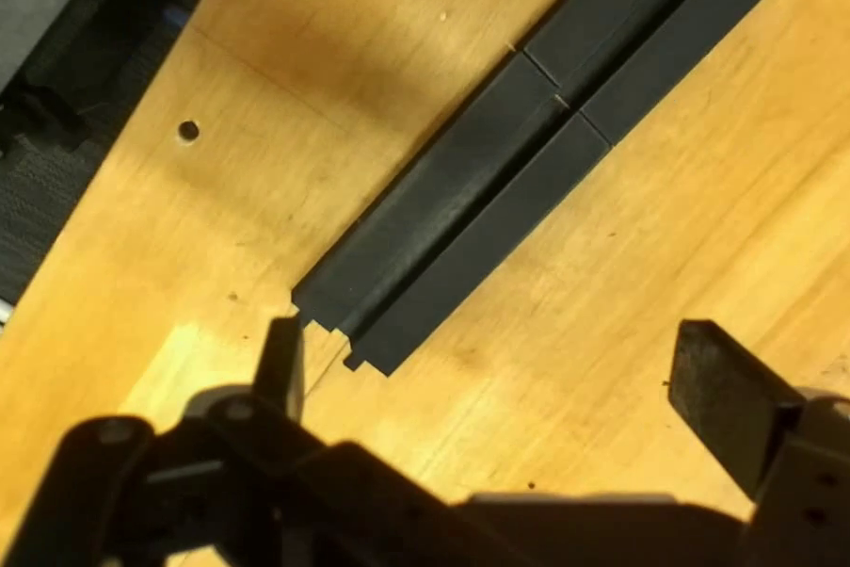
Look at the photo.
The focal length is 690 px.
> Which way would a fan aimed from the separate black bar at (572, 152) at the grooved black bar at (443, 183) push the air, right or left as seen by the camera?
left
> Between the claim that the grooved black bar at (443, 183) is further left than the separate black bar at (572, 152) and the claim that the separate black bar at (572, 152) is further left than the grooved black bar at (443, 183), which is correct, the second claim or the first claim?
the first claim
